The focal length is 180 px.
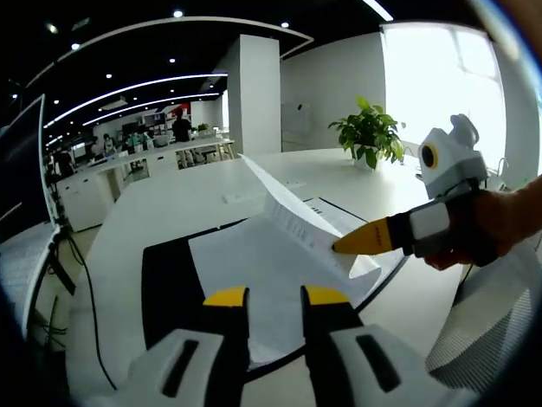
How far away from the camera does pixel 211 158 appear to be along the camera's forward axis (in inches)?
161.01

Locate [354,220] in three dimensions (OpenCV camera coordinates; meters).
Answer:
(0.196, 0.040, 0.397)

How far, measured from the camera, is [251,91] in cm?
249.9

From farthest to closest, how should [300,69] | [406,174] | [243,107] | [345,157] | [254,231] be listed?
1. [300,69]
2. [243,107]
3. [345,157]
4. [406,174]
5. [254,231]

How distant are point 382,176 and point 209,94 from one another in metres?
7.012

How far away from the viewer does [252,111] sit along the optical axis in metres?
2.649

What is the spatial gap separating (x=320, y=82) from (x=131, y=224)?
3.475 meters

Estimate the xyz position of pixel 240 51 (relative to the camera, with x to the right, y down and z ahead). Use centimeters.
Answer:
(-49.8, -239.8, 210.9)

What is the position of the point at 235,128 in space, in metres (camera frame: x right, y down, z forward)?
(-0.590, -1.254, 2.842)

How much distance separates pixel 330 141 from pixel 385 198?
8.838ft

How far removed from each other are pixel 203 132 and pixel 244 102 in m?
2.188

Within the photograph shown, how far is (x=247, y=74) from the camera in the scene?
2.337 metres

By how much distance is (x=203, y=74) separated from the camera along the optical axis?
12.766 feet

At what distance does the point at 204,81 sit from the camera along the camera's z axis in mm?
5195

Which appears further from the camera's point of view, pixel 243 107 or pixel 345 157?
pixel 243 107

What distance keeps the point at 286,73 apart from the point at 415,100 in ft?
9.611

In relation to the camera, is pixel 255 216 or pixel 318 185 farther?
pixel 318 185

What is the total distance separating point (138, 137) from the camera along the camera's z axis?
4179 millimetres

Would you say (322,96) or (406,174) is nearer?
(406,174)

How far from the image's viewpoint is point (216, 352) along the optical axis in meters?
0.045

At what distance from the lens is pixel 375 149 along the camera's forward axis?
743 millimetres

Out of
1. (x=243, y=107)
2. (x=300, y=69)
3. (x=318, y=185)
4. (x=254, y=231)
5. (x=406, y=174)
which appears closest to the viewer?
(x=254, y=231)

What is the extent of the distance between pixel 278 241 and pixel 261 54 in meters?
3.192
